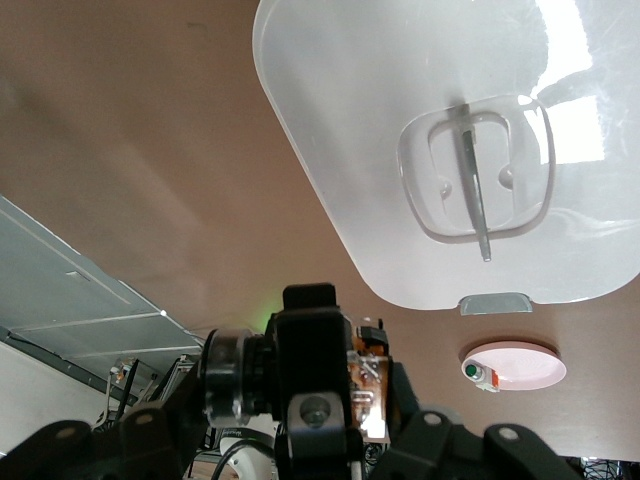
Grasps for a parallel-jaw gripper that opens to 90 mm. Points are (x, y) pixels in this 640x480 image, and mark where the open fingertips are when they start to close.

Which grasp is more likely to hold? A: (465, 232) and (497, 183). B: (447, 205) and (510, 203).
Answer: B

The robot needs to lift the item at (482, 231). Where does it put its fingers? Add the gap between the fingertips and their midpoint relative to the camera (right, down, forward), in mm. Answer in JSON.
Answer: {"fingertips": [[454, 189], [498, 182]], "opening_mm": 28, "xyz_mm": [105, -40, 265]}

